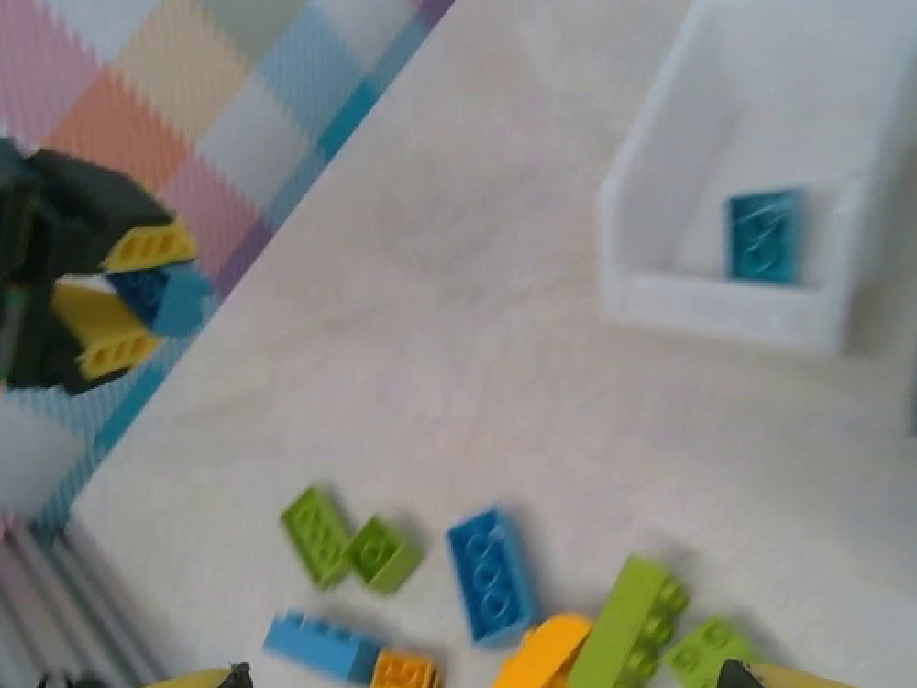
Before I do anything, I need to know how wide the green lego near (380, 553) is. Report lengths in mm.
37 mm.
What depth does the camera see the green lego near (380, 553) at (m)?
0.393 m.
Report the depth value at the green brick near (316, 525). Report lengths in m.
0.441 m.
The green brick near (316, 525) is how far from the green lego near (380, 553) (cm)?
6.7 cm.
